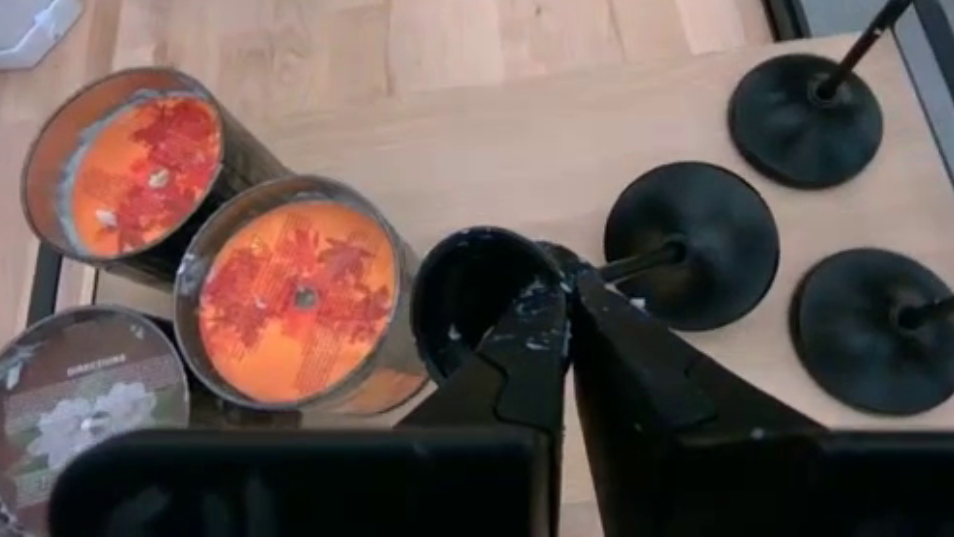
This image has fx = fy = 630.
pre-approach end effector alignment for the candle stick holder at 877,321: right: 13.8 centimeters, down: 7.8 centimeters
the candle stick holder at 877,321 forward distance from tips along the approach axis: 11.7 centimeters
